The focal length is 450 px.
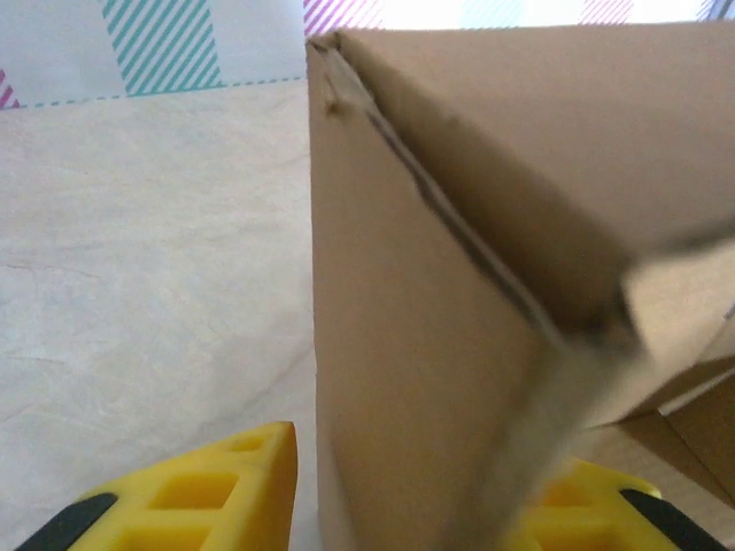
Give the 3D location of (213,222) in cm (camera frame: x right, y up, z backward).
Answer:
(-8.9, 3.3, -27.1)

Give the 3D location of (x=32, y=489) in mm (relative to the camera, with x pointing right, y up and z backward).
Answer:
(-116, -75, -158)

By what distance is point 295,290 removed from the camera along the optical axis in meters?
0.234

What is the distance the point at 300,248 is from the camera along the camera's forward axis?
0.257 m

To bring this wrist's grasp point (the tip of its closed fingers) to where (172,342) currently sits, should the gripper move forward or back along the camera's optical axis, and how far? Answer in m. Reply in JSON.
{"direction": "forward", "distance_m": 0.114}

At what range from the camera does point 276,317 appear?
220 millimetres

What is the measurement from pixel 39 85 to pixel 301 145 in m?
0.249

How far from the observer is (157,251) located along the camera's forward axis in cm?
25.0

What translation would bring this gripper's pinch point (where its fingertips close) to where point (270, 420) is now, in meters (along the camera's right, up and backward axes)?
(-0.037, -0.023, -0.088)

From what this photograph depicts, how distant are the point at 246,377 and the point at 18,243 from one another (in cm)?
16.4

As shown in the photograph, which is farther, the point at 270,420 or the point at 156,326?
the point at 156,326

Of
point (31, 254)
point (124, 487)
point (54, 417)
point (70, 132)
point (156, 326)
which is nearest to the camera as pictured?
point (124, 487)

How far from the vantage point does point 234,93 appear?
1.341 feet

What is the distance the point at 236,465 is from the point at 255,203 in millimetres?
233

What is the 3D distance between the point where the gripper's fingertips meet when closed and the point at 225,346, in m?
0.130

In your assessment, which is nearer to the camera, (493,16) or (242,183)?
(242,183)

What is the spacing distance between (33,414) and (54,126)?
0.266 meters

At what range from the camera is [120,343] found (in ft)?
0.671

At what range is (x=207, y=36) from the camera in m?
0.413

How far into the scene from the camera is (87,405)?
18.2 cm

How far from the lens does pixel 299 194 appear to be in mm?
296

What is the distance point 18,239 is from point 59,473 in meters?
0.154

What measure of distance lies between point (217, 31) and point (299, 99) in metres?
0.102

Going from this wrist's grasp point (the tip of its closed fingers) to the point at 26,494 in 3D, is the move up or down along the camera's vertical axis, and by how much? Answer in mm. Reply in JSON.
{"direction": "down", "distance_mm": 41}

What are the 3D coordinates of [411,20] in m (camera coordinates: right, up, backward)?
(0.054, 0.272, -0.474)

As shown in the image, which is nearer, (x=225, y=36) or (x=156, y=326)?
(x=156, y=326)

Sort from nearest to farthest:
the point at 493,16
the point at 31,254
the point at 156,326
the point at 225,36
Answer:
the point at 156,326
the point at 31,254
the point at 225,36
the point at 493,16
